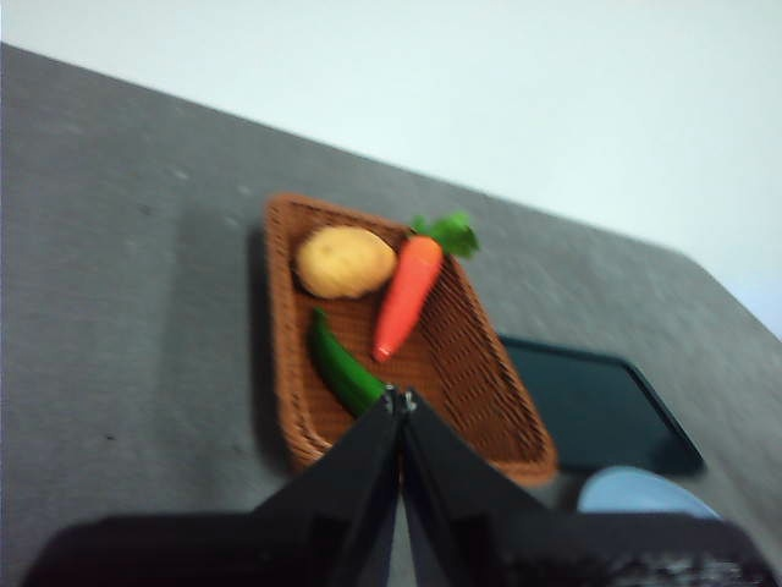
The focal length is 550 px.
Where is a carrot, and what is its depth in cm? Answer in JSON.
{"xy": [406, 295], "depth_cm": 48.0}
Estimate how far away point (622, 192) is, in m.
1.007
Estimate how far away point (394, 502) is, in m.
0.113
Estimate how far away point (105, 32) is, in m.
0.626
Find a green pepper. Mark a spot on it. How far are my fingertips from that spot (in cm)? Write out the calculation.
Where the fingertips would meet: pixel (399, 406), depth ~ 13.3 cm
Green pepper: pixel (343, 365), depth ~ 40.3 cm
Ahead = object depth - fingertip depth = 40.3 - 13.3 = 27.0 cm
Right of the fingertips ~ -4.1 cm
Down from the fingertips ~ 2.5 cm
Straight-line distance = sqrt(ahead**2 + right**2 + down**2) = sqrt(27.0**2 + (-4.1)**2 + 2.5**2) = 27.4 cm
